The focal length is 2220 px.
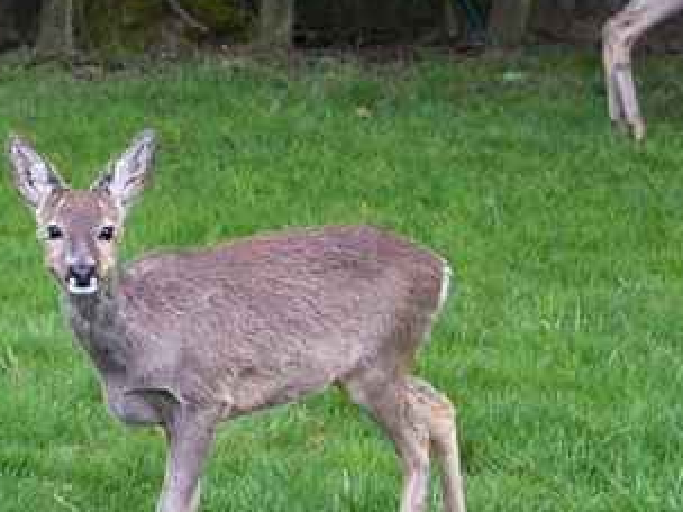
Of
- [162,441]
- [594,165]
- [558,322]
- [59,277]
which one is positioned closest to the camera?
[59,277]

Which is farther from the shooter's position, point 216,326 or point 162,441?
point 162,441

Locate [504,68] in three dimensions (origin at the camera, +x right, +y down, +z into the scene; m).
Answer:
(0.91, -1.05, 12.54)

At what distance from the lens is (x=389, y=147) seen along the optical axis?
33.0 ft

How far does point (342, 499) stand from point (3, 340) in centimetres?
177

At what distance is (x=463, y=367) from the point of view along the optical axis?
6.78 m

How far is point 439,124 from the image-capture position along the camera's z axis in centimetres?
1065

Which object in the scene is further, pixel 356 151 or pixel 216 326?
pixel 356 151

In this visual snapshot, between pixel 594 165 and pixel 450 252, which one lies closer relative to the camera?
pixel 450 252

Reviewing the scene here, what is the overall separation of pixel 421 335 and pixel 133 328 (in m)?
0.76

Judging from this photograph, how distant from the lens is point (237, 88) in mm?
11491

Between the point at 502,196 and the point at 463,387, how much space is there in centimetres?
262

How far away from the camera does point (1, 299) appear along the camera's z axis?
7586 millimetres

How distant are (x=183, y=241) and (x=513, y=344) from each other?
5.64 ft

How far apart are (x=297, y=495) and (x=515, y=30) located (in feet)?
26.9

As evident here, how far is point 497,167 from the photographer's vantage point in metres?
9.76

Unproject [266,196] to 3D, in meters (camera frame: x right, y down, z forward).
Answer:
(-0.31, -0.24, 9.09)

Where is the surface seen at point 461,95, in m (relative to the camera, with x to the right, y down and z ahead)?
(0.62, -0.83, 11.59)

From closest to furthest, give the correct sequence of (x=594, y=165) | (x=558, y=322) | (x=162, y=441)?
(x=162, y=441) → (x=558, y=322) → (x=594, y=165)

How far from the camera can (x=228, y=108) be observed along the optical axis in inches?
432

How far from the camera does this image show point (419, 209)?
8.91 meters

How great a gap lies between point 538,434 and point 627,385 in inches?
20.5

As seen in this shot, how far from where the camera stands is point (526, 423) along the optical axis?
6289mm
